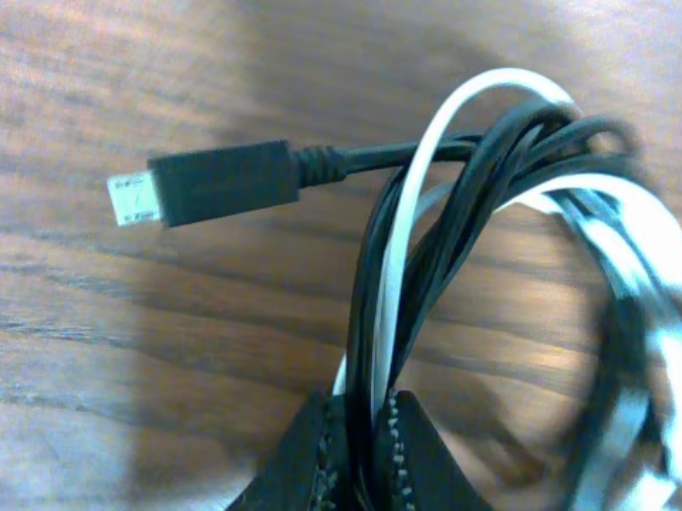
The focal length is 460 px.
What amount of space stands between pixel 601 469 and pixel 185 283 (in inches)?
5.08

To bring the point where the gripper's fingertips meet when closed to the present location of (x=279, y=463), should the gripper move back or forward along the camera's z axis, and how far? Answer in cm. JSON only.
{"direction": "back", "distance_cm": 2.9}

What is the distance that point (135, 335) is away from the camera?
0.360 feet

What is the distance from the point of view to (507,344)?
0.430 feet

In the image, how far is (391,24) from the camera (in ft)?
0.434

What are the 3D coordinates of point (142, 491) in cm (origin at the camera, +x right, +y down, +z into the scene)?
(-4.5, 5.4, 10.7)

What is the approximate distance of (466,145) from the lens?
0.120 meters

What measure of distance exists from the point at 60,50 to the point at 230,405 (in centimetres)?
9.4

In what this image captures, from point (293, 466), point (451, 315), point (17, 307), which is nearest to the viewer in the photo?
point (293, 466)

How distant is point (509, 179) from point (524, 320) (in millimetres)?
47

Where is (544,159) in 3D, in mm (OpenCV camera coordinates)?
(53, -25, 117)

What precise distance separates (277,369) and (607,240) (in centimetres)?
10.0

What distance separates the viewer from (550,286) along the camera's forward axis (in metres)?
0.136

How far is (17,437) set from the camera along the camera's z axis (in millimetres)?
102

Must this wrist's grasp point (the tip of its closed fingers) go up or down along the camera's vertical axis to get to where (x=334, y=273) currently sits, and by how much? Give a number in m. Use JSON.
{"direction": "up", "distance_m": 0.029}

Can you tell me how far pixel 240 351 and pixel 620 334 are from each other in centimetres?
11.2

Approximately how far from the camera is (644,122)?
150 millimetres

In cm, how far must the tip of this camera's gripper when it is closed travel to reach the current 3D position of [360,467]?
1.3

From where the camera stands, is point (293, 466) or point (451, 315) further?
point (451, 315)

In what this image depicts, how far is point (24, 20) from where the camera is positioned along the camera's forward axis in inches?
4.36

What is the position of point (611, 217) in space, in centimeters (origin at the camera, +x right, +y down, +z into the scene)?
(7.8, -1.1, 12.9)

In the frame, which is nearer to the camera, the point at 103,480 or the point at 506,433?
the point at 103,480

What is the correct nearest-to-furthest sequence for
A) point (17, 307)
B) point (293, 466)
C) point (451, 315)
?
point (293, 466) < point (17, 307) < point (451, 315)

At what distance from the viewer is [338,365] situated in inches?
4.70

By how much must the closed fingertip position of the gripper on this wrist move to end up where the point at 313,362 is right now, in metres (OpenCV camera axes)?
(-0.011, -0.007, 0.023)

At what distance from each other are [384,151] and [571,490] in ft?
0.367
